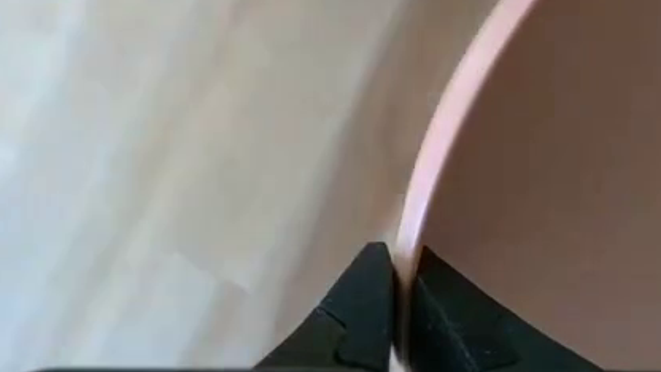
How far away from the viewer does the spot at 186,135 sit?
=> The depth is 24.8 cm.
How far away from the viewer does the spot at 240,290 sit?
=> The depth is 24.5 cm.
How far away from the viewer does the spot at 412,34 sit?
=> The depth is 23.7 cm.
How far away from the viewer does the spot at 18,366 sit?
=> The depth is 25.7 cm.
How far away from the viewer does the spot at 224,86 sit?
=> The depth is 24.6 cm.
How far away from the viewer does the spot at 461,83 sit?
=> The depth is 8.8 cm.
